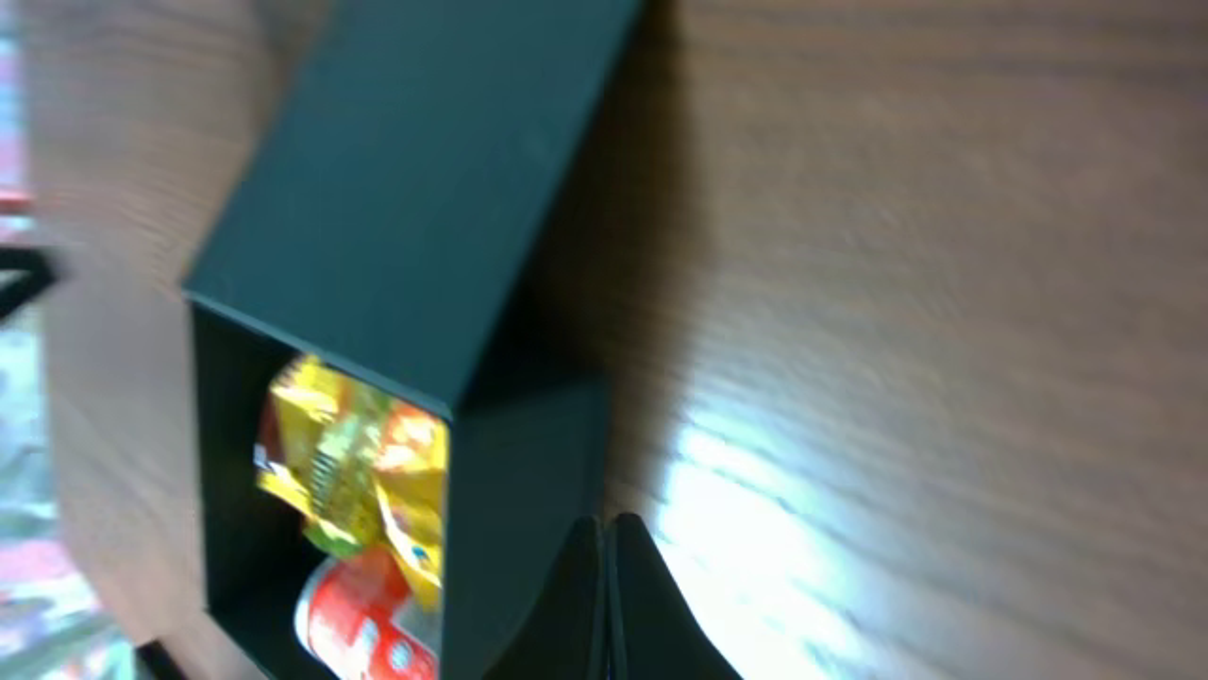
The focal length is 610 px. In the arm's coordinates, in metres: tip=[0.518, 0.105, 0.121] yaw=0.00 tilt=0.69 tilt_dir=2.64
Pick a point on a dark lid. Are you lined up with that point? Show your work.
Dark lid: pixel (363, 255)
Going straight down, the gripper lands at: (832, 408)
Gap right in the picture ≈ -0.155 m
Gap up in the picture ≈ 0.048 m
Picture right, in the arm's axes = (cos(yaw), sin(yaw)) = (cos(0.00), sin(0.00)) = (1.000, 0.000)
Picture up, in the arm's axes = (-sin(yaw), cos(yaw)) = (0.000, 1.000)
Move = gap right * picture right + gap up * picture up = -0.155 * (1.000, 0.000) + 0.048 * (0.000, 1.000) = (-0.155, 0.048) m
New position = tip + move = (0.518, 0.105) + (-0.155, 0.048) = (0.363, 0.153) m
Length of the move = sqrt((-0.155)^2 + 0.048^2) = 0.162 m
Lined up (within 0.02 m)? 0.162 >= 0.02, so no
